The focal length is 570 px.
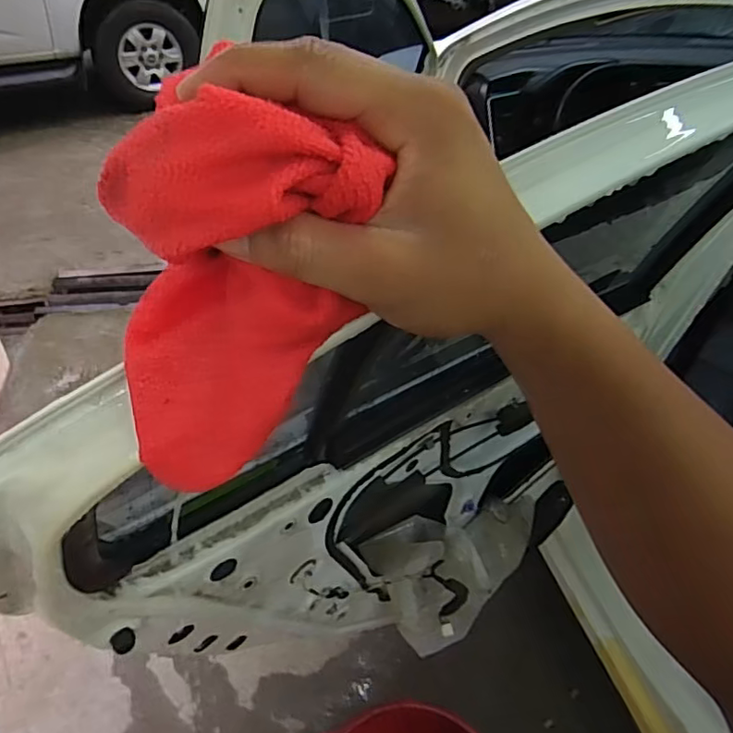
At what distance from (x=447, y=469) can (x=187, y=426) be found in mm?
563

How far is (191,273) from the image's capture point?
0.753 feet

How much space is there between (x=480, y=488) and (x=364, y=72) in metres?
0.775

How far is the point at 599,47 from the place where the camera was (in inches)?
55.22

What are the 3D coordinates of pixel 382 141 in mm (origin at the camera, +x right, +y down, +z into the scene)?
(5, -73, 182)

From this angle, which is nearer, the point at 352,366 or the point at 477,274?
the point at 477,274

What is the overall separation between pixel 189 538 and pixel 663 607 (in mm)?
330

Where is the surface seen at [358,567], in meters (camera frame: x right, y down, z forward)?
(-0.011, 0.244, 0.711)

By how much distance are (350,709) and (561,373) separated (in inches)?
53.75

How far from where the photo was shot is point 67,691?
1360 millimetres

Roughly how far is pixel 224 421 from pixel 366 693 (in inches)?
53.31

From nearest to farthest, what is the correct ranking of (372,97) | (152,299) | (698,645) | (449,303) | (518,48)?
(372,97) < (449,303) < (152,299) < (698,645) < (518,48)

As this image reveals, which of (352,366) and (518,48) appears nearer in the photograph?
(352,366)

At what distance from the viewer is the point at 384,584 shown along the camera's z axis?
84.6cm

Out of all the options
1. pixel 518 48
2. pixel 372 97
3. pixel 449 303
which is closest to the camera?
pixel 372 97

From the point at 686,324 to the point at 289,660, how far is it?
1161 mm

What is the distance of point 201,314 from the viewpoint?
231 millimetres

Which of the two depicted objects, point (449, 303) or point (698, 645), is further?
point (698, 645)

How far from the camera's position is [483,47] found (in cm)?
145.9

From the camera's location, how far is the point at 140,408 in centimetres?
22.8

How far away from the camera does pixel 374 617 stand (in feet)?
2.965

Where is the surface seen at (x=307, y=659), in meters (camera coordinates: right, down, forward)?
(-0.147, 0.714, 1.422)

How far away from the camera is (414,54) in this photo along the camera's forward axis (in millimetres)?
1455
